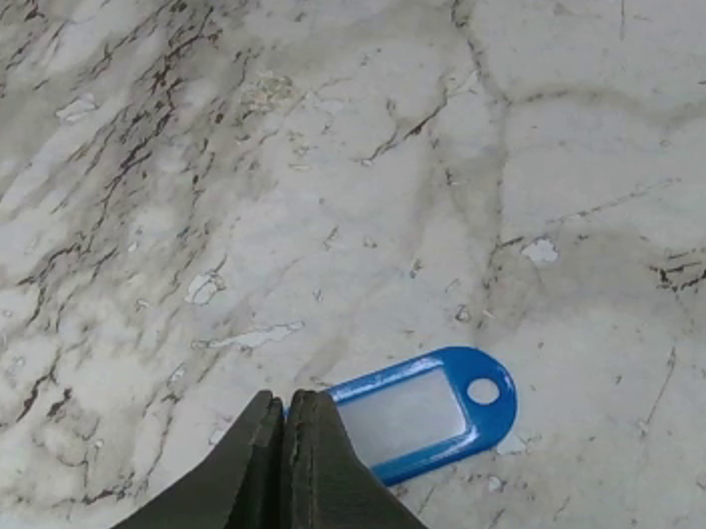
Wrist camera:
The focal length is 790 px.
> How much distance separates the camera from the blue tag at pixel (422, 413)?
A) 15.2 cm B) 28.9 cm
A)
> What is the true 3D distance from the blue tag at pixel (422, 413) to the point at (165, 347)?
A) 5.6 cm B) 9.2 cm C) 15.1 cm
A)
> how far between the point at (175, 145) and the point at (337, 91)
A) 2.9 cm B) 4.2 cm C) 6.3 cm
B)
